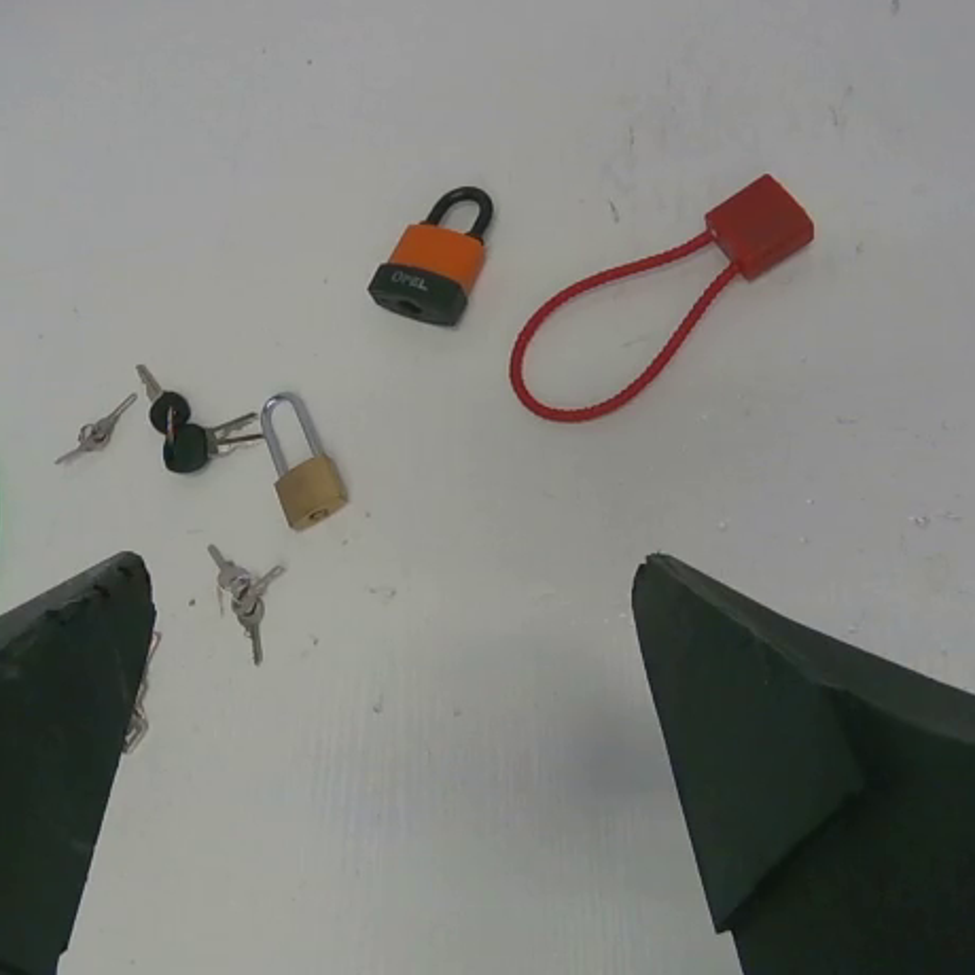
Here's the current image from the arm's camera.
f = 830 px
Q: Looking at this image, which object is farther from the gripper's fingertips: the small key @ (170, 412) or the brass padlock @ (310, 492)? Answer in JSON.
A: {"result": "small key"}
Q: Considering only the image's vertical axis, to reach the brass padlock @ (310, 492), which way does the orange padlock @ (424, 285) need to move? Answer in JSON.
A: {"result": "down"}
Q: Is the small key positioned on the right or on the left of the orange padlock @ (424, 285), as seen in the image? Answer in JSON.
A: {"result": "left"}
